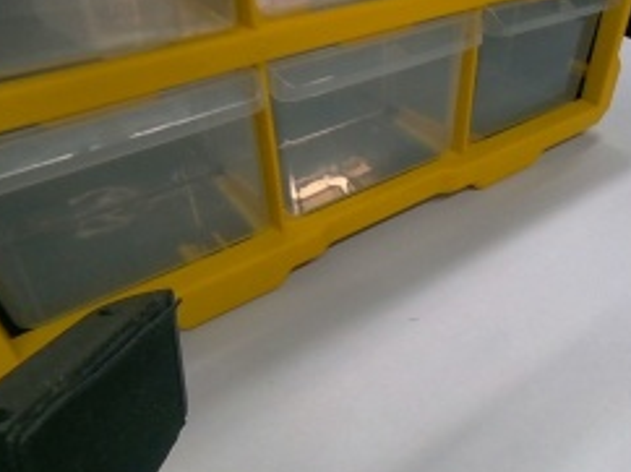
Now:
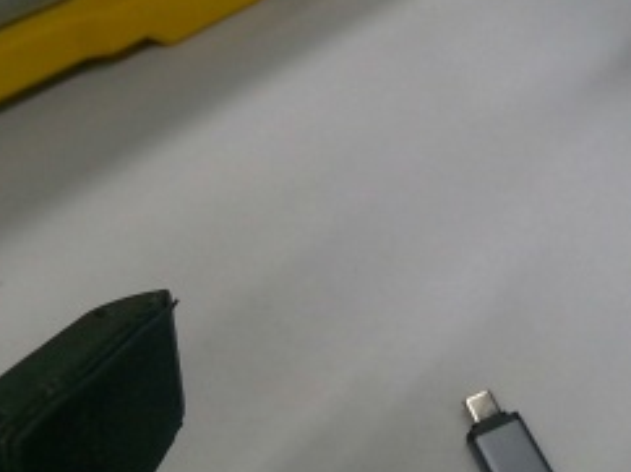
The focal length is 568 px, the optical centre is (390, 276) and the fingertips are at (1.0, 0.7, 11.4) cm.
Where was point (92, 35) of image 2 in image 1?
[449, 181]
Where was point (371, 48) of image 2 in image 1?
[613, 201]
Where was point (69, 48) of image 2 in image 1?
[435, 187]
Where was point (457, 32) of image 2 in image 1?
out of view
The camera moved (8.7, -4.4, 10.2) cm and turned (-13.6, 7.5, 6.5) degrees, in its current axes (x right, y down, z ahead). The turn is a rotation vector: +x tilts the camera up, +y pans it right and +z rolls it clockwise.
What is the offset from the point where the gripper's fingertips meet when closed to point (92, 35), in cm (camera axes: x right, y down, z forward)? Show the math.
In image 1: (449, 181)
Lens distortion: small
With the camera's turn undone = (449, 181) rotated by (13.6, -7.5, -6.5) degrees = (356, 32)
Parallax in x = 356 - 92 = 264 px
Pixels from centre = 356 - 390 = -34 px
Depth = (focal length * move right - pixels from centre * move ahead) / parallax = (568 * 8.7 - (-34) * 10.2) / 264 = (4941.6 - (-346.8)) / 264 = 5288.4 / 264 = 20.0 cm
Right of the camera ≈ -10.6 cm
Down from the camera ≈ -8.6 cm
From the fingertips = (right, down, depth) - fingertips = (-10.6, -8.6, 20.0) - (1.0, 0.7, 11.4) = (-11.6, -9.3, 8.6) cm
Would closing now pinch that exact spot? no
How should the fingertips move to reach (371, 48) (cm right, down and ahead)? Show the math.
In image 1: (613, 201)
Lens distortion: small
With the camera's turn undone = (613, 201) rotated by (13.6, -7.5, -6.5) degrees = (525, 41)
Parallax in x = 525 - 371 = 154 px
Pixels from centre = 525 - 390 = 135 px
Depth = (focal length * move right - pixels from centre * move ahead) / parallax = (568 * 8.7 - 135 * 10.2) / 154 = (4941.6 - 1377) / 154 = 3564.6 / 154 = 23.1 cm
Right of the camera = (x - centre x) * depth / focal length = (371 - 390) * 23.1 / 568 = -0.8 cm
Down from the camera = (y - centre y) * depth / focal length = (48 - 276) * 23.1 / 568 = -9.3 cm
From the fingertips = (right, down, depth) - fingertips = (-0.8, -9.3, 23.1) - (1.0, 0.7, 11.4) = (-1.8, -10.0, 11.7) cm
Would closing now pinch that exact spot? no
